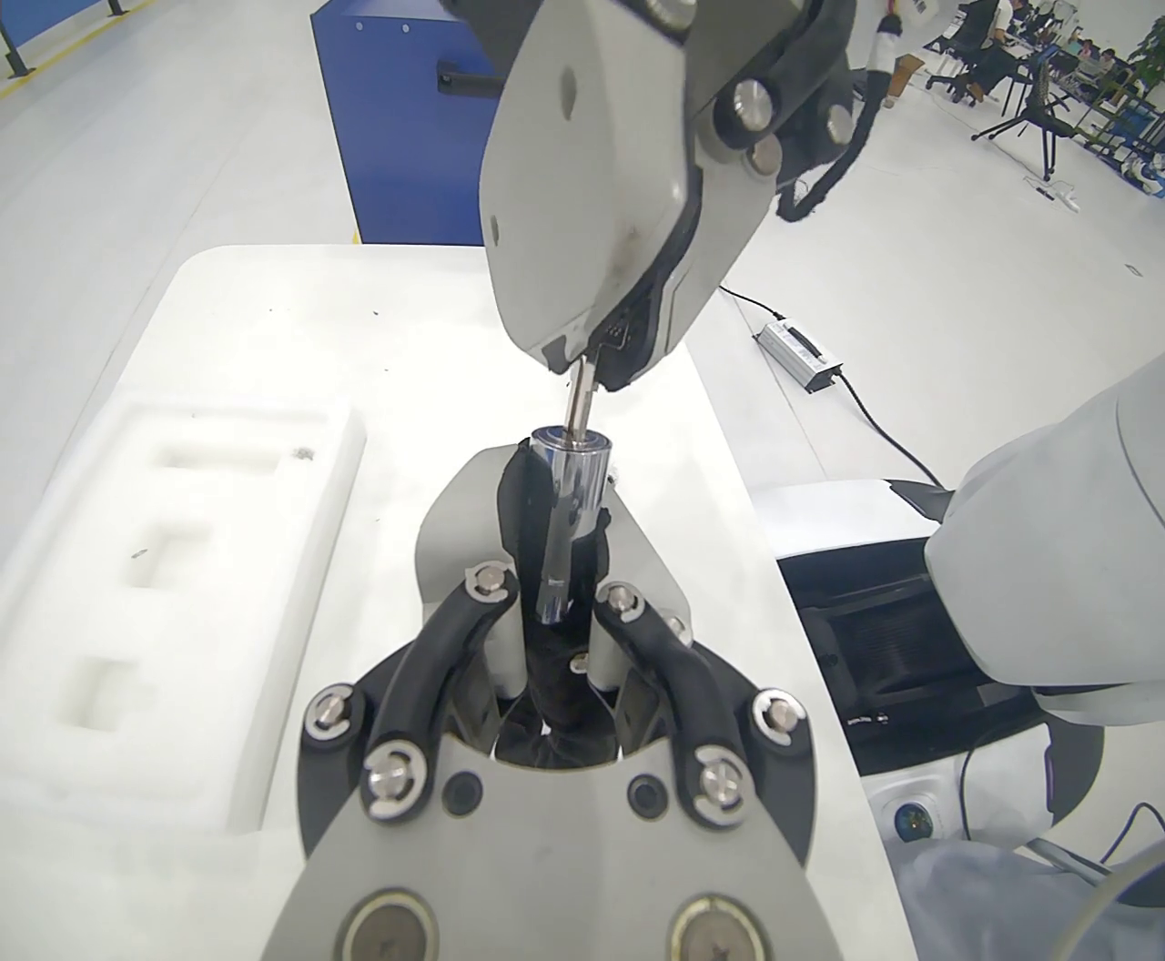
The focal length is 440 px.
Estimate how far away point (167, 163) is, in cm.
170.7
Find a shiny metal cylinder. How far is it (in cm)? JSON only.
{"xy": [576, 465], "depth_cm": 9.4}
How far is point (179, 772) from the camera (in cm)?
22.5
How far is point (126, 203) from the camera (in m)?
1.538
